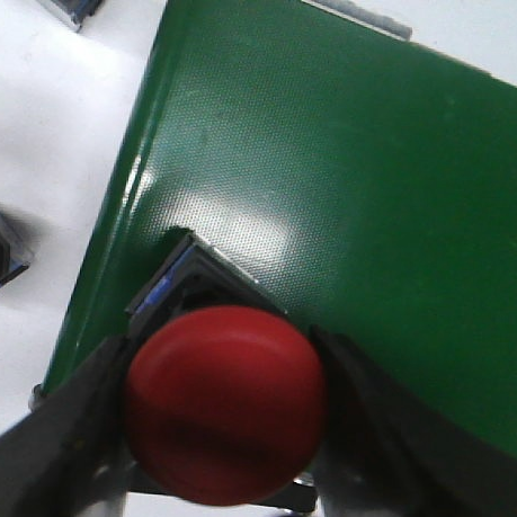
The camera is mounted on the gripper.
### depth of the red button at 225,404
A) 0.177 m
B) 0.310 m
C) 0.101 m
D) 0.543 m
C) 0.101 m

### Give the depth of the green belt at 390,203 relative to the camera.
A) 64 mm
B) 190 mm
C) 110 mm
B) 190 mm

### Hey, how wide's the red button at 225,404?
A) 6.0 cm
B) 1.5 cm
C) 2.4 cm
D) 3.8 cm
D) 3.8 cm

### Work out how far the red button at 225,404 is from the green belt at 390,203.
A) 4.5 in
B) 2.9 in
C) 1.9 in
A) 4.5 in

